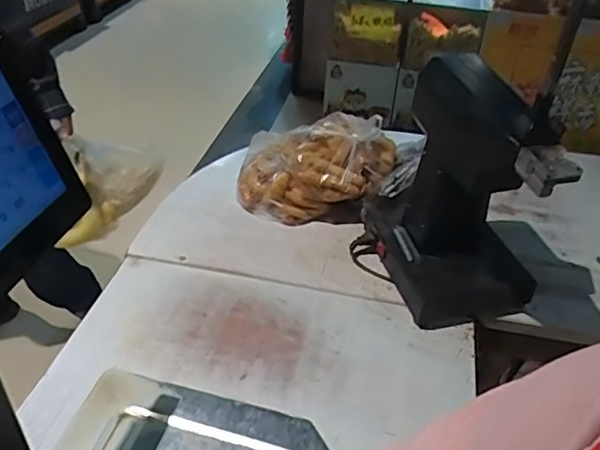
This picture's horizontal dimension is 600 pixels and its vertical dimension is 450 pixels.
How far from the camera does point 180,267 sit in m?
1.020

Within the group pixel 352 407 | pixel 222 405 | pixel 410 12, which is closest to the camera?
pixel 222 405

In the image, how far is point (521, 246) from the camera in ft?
3.320

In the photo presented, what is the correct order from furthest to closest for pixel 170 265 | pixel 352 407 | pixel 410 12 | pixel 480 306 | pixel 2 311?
1. pixel 410 12
2. pixel 2 311
3. pixel 170 265
4. pixel 480 306
5. pixel 352 407

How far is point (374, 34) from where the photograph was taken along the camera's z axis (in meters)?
2.376

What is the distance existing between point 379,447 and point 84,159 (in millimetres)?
985

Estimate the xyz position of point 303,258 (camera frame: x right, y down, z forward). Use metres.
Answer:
(0.006, 0.061, 1.023)

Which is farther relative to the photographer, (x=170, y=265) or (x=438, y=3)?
(x=438, y=3)

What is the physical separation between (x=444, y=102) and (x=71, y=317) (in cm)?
150.4

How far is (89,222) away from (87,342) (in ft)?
2.037

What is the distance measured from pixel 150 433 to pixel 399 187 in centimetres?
63.1

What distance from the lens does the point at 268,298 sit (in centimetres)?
97.0

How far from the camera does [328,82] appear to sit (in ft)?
8.961

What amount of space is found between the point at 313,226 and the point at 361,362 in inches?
12.61

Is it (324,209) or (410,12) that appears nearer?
(324,209)

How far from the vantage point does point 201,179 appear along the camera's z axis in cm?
124.0

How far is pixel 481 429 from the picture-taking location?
11.76 inches

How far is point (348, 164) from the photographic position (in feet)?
3.531

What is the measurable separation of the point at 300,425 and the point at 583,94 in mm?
1938

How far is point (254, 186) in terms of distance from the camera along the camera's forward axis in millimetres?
1128

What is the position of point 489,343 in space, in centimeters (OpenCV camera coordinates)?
(32.0, 20.0, 95.3)

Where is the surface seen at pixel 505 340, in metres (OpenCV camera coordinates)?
(0.344, 0.194, 0.947)

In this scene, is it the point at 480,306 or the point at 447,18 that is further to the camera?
the point at 447,18
